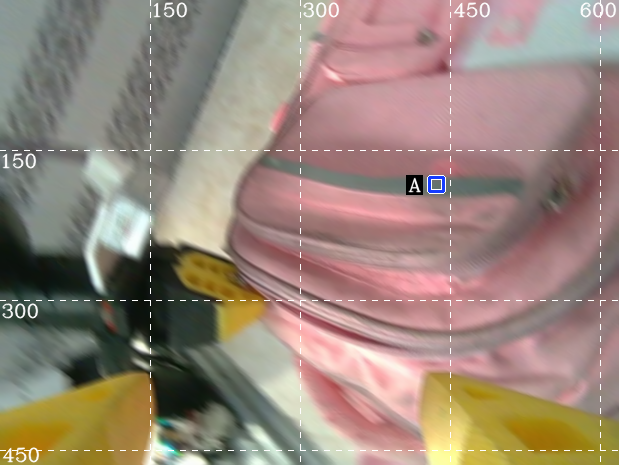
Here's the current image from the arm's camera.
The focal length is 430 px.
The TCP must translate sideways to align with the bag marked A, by 0.080 metres right.
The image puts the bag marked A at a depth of 0.225 metres.
